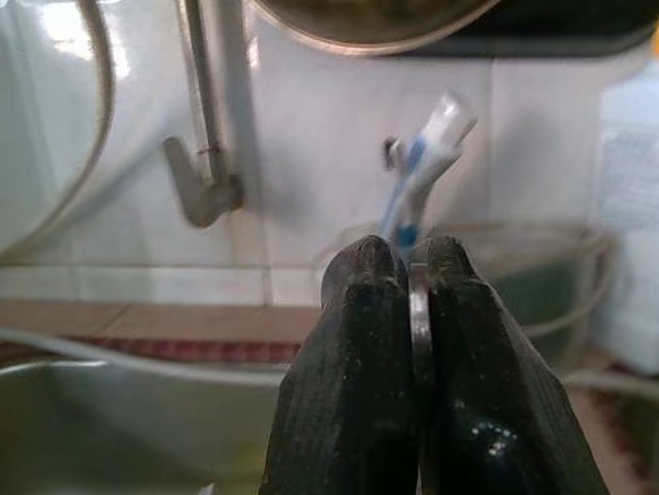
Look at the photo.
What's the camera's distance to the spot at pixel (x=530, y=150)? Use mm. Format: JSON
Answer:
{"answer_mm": 401}
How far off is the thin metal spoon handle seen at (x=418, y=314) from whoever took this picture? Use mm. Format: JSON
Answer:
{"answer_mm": 74}
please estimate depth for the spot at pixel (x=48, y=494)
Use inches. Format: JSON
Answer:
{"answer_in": 17.6}
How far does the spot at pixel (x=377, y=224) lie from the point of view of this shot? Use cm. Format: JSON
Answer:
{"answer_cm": 42.1}
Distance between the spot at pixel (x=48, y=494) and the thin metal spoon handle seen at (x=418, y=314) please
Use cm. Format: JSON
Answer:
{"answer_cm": 48.5}
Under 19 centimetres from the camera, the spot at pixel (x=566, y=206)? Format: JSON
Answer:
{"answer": false}
